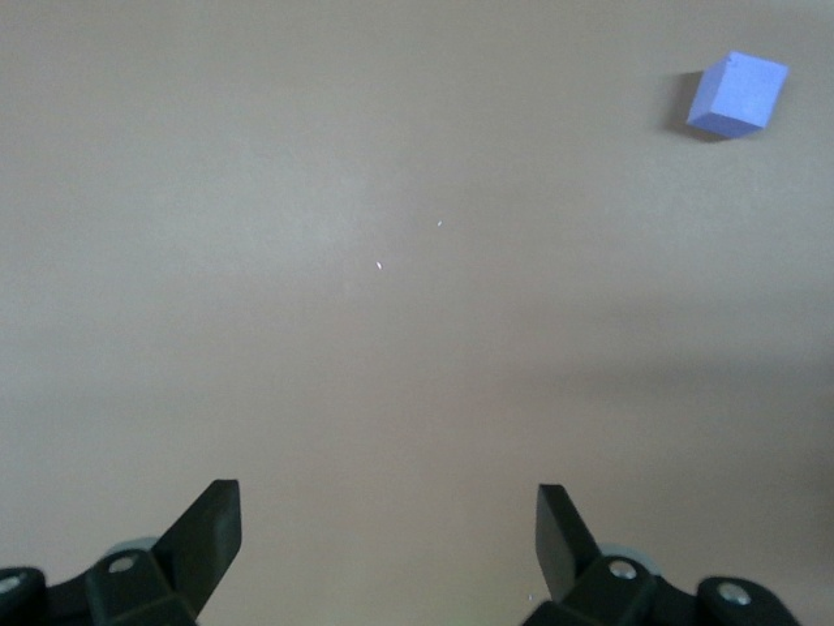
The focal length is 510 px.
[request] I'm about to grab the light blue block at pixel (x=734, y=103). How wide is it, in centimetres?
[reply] 8.0 cm
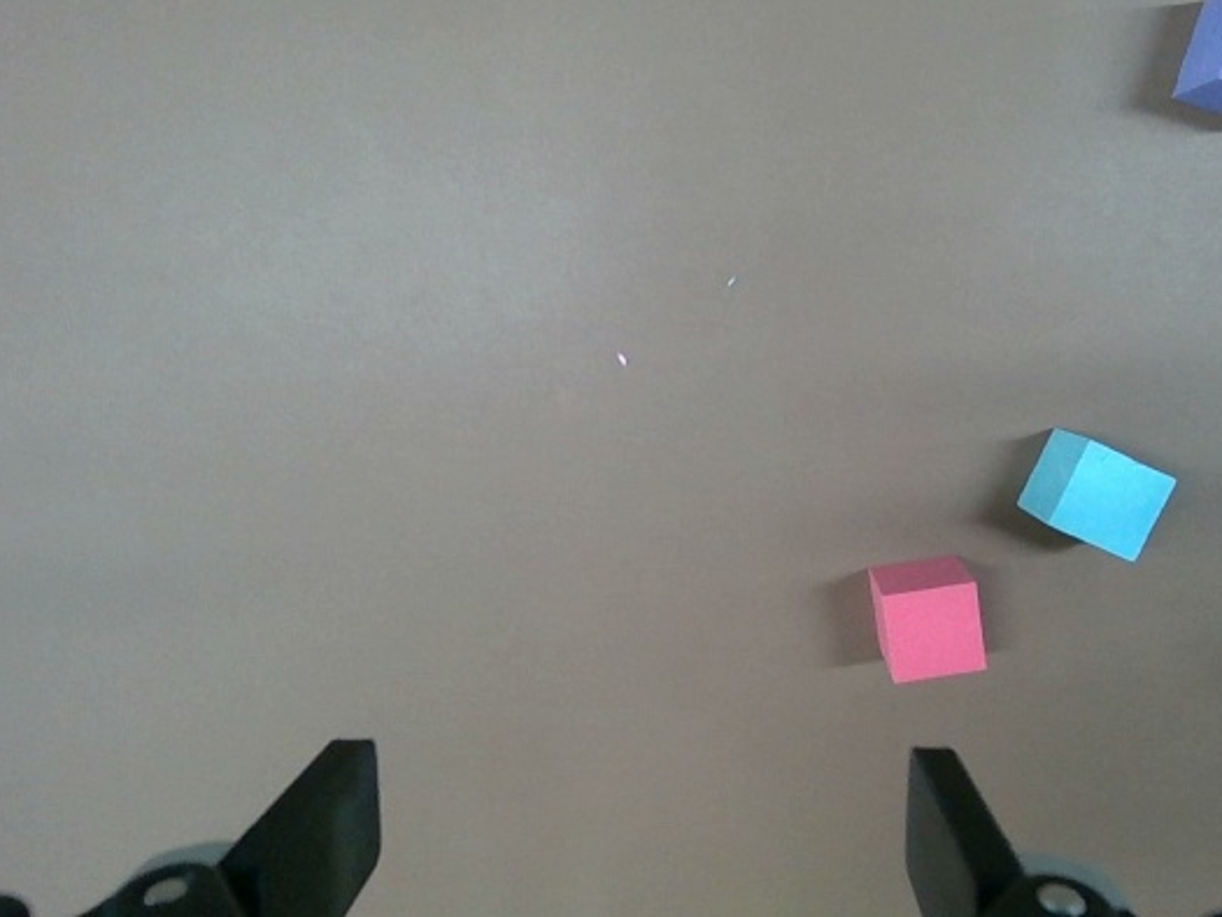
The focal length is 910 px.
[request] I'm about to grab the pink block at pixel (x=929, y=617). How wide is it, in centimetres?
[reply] 6.3 cm
